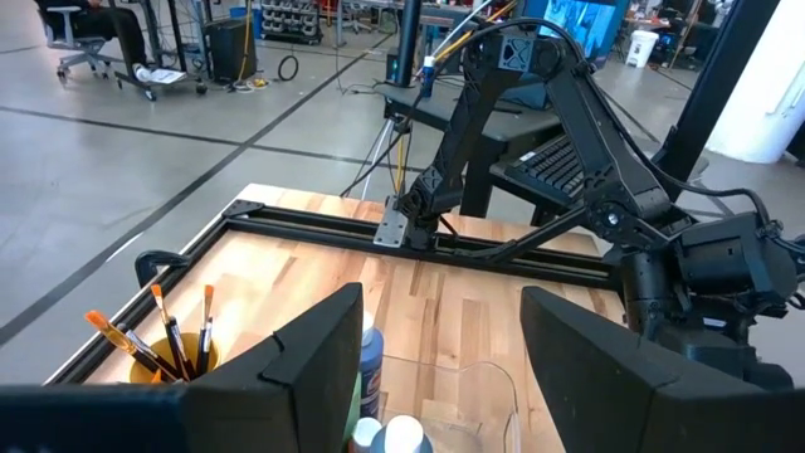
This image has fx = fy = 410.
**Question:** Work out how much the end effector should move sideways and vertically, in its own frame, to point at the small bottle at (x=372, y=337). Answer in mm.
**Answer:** left 43, down 175

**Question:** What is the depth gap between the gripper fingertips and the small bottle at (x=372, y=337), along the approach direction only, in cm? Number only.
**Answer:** 23.6

